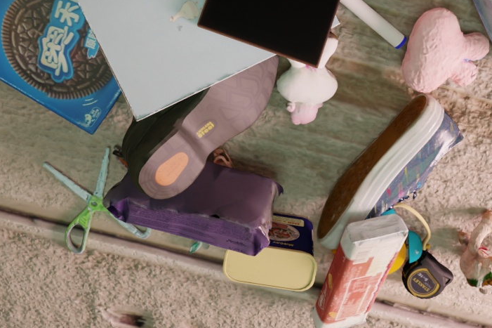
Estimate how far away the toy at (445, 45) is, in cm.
78.5
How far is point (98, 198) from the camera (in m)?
0.861
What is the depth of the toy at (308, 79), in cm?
79.9
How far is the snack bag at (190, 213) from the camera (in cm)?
79.5
